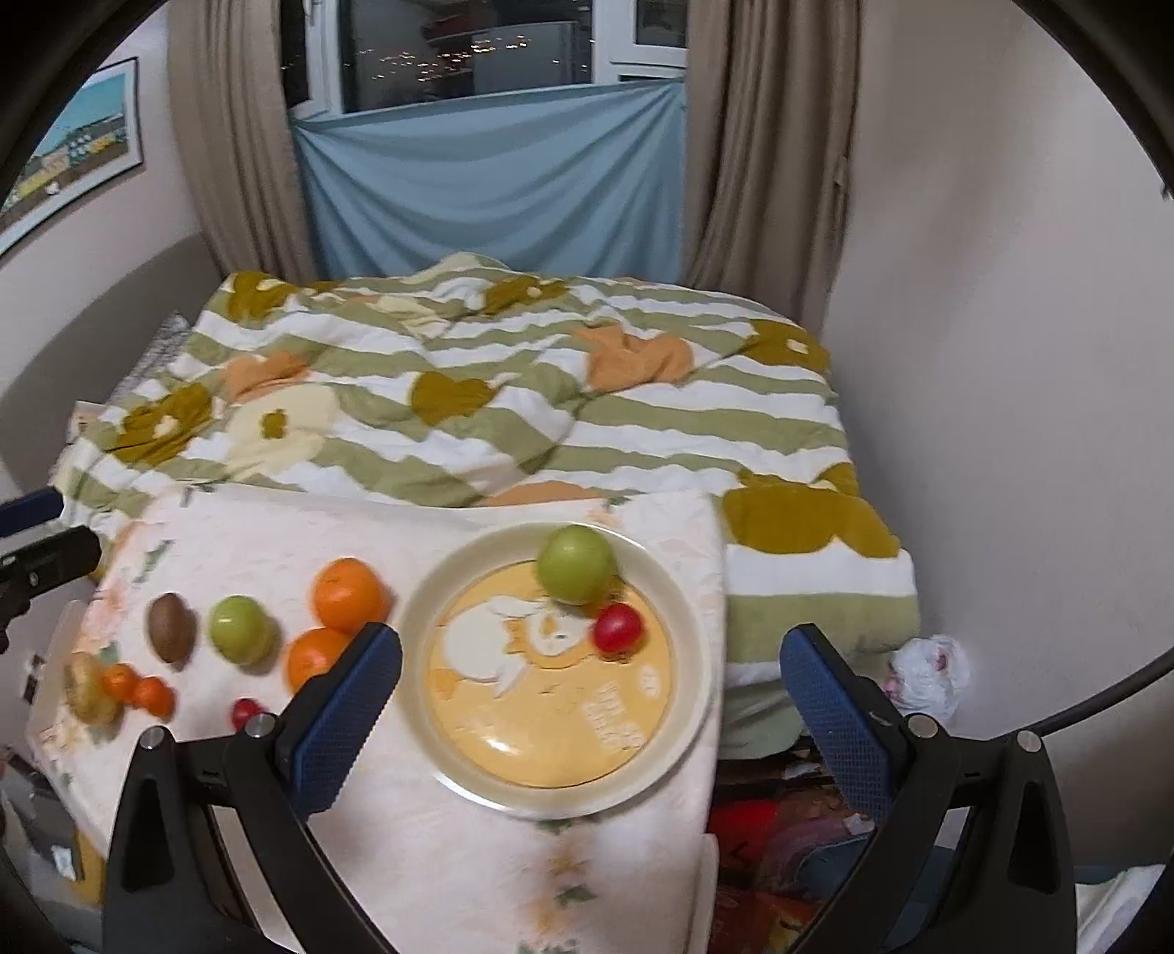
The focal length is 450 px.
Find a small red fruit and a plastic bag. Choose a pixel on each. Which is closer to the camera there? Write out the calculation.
Small red fruit: pixel (618, 629), depth ~ 27.0 cm
Plastic bag: pixel (930, 673), depth ~ 49.2 cm
Compare the depths: 27.0 < 49.2
Answer: small red fruit
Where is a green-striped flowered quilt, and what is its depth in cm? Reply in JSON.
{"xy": [515, 412], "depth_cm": 65.8}
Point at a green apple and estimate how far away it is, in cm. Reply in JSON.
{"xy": [577, 563], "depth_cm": 27.6}
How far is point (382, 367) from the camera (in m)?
0.810
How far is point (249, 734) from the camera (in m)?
0.056
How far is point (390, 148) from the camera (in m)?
1.022
